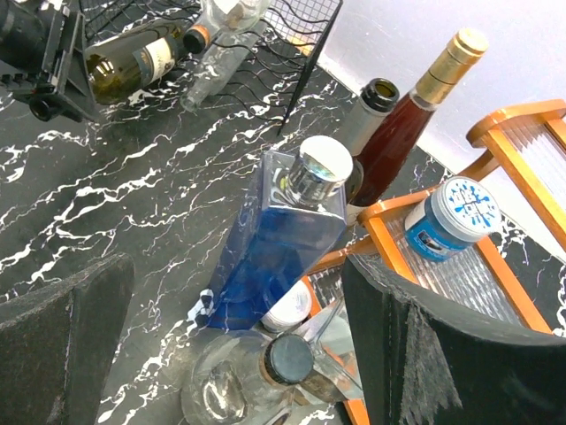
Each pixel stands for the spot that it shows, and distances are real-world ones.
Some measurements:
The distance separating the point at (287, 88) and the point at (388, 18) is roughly 21 cm.
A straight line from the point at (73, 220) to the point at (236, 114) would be 31 cm long.
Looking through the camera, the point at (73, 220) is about 47 cm away.
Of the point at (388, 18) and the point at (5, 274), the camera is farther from the point at (388, 18).
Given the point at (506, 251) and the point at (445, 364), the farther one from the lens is the point at (506, 251).
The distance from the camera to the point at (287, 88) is 72 cm.
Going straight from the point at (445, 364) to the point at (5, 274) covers 49 cm.
